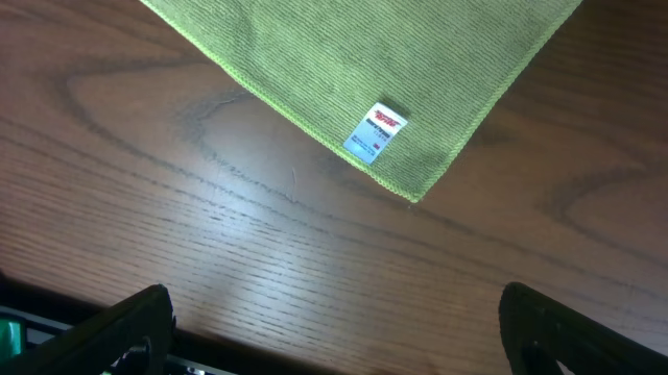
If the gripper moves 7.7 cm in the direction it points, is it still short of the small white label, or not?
yes

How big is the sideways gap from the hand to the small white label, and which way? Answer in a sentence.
In the left-right direction, the small white label is displaced from the claw by 3.0 cm right.

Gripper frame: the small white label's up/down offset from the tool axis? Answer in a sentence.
To bring the jaws onto the small white label vertically in the wrist view, the gripper should travel 2.0 cm up.

